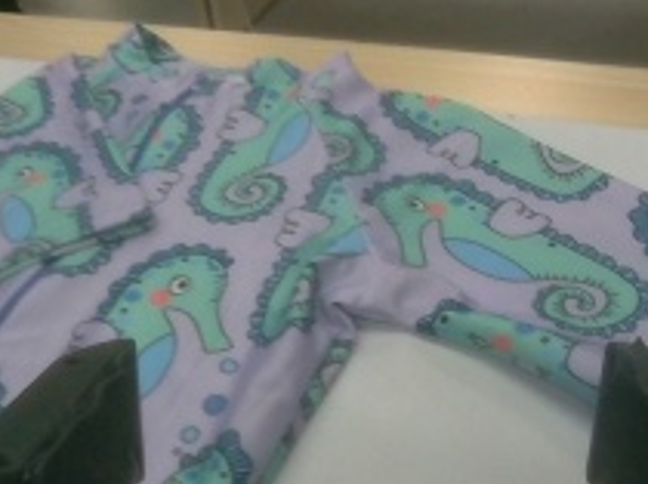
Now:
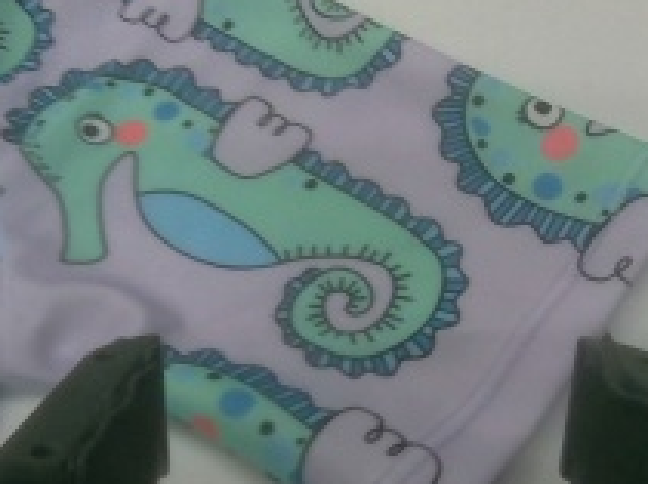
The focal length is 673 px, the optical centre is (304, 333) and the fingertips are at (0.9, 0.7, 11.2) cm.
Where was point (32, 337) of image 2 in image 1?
[393, 292]
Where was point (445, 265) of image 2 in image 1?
[639, 291]
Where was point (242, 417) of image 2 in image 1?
[529, 334]
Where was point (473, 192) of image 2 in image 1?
out of view
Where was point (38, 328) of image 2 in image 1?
[396, 288]
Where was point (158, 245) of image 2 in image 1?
[458, 264]
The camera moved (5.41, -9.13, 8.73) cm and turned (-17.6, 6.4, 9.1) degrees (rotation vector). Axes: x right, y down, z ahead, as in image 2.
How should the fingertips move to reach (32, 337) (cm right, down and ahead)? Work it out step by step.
In image 1: (393, 292)
Lens distortion: small
With the camera's turn undone = (393, 292) rotated by (17.6, -6.4, -9.1) degrees = (295, 67)
Shift in y = 67 − 337 = -270 px
Pixels from centre = 67 − 333 = -266 px
Depth = (focal length × move down − pixels from centre × move ahead) ÷ shift = (673 × (-9.13) − (-266) × 8.73) ÷ (-270) = (-6144.49 − (-2322.18)) ÷ (-270) = -3822.31 ÷ (-270) = 14.2 cm
Right of the camera = (x − centre x) × depth ÷ focal length = (32 − 304) × 14.2 ÷ 673 = -5.7 cm
Down from the camera = (y − centre y) × depth ÷ focal length = (337 − 333) × 14.2 ÷ 673 = 0.1 cm
From the fingertips = (right, down, depth) − fingertips = (-5.7, 0.1, 14.2) − (0.9, 0.7, 11.2) = (-6.6, -0.6, 3.0) cm
If I closed now, would that point be between the fingertips? no
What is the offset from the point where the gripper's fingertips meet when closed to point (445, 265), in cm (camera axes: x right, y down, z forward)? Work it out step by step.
In image 1: (639, 291)
Lens distortion: small
With the camera's turn undone = (639, 291) rotated by (17.6, -6.4, -9.1) degrees = (544, 30)
Shift in y = 30 − 265 = -235 px
Pixels from centre = 30 − 333 = -303 px
Depth = (focal length × move down − pixels from centre × move ahead) ÷ shift = (673 × (-9.13) − (-303) × 8.73) ÷ (-235) = (-6144.49 − (-2645.19)) ÷ (-235) = -3499.3 ÷ (-235) = 14.9 cm
Right of the camera = (x − centre x) × depth ÷ focal length = (445 − 304) × 14.9 ÷ 673 = 3.1 cm
Down from the camera = (y − centre y) × depth ÷ focal length = (265 − 333) × 14.9 ÷ 673 = -1.5 cm
From the fingertips = (right, down, depth) − fingertips = (3.1, -1.5, 14.9) − (0.9, 0.7, 11.2) = (2.2, -2.2, 3.7) cm
If I closed now, would that point be between the fingertips? no
